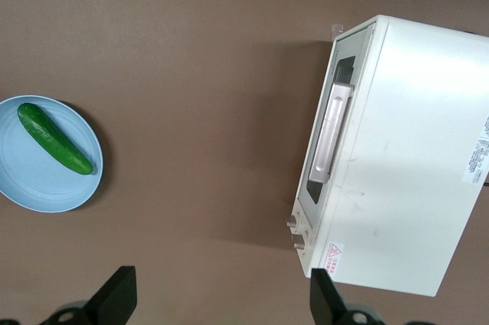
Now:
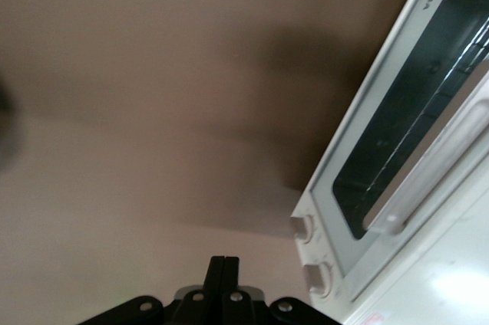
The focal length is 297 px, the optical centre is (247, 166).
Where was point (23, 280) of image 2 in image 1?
hidden
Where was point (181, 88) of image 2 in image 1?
[208, 136]
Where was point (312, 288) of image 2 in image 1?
[296, 245]
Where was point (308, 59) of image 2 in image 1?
[280, 112]
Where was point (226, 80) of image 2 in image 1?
[233, 129]
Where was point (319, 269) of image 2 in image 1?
[302, 235]
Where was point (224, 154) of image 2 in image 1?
[237, 179]
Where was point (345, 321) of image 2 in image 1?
[314, 253]
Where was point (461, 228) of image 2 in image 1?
[354, 166]
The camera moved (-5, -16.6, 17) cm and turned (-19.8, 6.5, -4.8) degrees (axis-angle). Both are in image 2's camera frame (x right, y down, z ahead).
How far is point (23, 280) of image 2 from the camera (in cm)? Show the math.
Match in image 1: hidden, so can't triangulate
Estimated depth ≈ 50.2 cm
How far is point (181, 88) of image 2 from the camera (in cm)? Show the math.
Match in image 1: (208, 136)
Lens distortion: small
Corrected for the turn = (208, 136) rotated by (19.8, -6.5, 4.8) degrees = (174, 17)
Disparity in y = 17 - 88 = -71 px
Pixels from centre = 17 - 166 = -149 px
Depth = (focal length × move down - pixels from centre × move ahead) / disparity = (297 × (-16.6) - (-149) × 17) / (-71) = (-4930.2 - (-2533)) / (-71) = -2397.2 / (-71) = 33.8 cm
